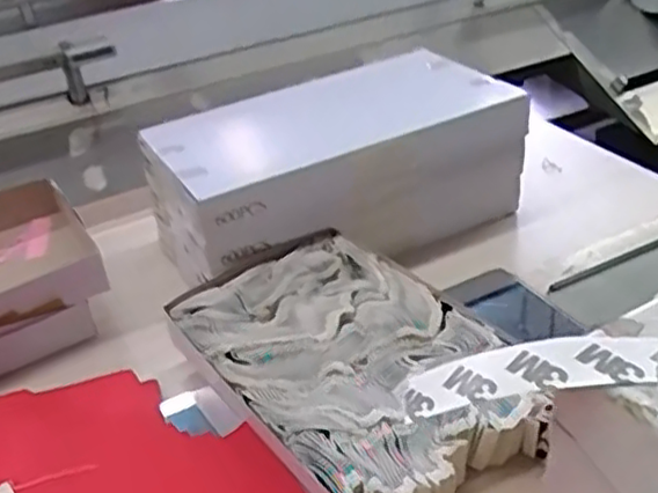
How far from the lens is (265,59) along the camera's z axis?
1.272 meters

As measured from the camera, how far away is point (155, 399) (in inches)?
21.52

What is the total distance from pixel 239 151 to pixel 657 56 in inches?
41.69

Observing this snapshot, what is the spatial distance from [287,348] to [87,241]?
20.2 centimetres

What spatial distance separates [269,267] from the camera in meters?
0.590

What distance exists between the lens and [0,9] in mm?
1568

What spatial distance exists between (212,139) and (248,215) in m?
0.118

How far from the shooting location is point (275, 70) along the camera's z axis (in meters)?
1.295

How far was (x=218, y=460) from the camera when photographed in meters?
0.477

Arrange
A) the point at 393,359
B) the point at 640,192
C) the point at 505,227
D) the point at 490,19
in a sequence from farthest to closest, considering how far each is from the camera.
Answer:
1. the point at 490,19
2. the point at 640,192
3. the point at 505,227
4. the point at 393,359

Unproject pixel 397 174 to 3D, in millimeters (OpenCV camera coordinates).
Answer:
(59, -62, 651)

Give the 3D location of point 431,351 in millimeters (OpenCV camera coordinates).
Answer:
(67, 69, 501)

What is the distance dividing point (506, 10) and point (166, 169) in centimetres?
103.2

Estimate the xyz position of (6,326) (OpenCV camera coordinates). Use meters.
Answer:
(-0.243, 0.061, 0.560)

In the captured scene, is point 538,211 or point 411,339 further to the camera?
point 538,211

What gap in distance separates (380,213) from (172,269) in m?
0.191

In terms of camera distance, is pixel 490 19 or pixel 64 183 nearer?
pixel 64 183

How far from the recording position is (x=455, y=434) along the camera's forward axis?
44.2cm

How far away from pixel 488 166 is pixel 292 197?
197 mm

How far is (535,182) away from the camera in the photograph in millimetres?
775

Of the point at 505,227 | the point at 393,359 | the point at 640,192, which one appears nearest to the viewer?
the point at 393,359

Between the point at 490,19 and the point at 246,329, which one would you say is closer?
the point at 246,329

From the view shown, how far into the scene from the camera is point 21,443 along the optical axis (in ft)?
1.479
